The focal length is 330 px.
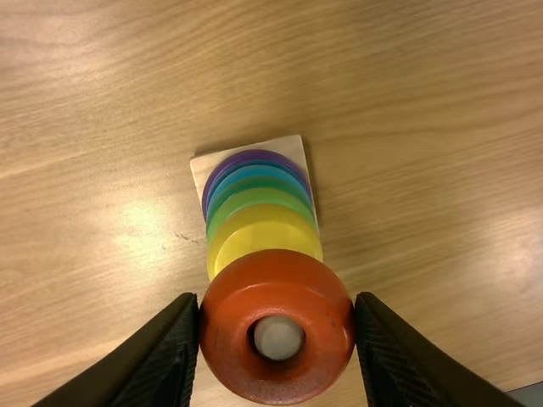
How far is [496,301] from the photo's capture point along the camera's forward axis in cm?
31.9

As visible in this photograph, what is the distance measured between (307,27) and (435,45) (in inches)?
4.03

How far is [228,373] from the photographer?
0.290 feet

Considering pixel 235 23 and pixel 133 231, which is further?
pixel 133 231

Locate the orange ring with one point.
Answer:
(255,288)

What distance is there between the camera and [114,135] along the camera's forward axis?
0.25m

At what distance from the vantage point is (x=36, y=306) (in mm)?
273

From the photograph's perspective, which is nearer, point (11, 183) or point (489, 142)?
point (11, 183)

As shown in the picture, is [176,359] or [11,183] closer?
[176,359]

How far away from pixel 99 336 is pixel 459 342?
33.8cm

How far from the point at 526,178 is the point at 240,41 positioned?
27.2 centimetres

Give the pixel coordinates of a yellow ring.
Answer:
(264,235)

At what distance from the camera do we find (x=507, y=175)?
11.40 inches

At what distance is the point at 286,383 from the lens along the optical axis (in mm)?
89

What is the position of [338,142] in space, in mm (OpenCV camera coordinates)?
(51, -48, 267)

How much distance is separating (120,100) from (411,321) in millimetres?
316

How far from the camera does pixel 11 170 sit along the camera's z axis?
0.809ft

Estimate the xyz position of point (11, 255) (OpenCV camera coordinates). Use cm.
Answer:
(-20.9, 4.3, 26.1)

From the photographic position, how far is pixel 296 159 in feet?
0.81
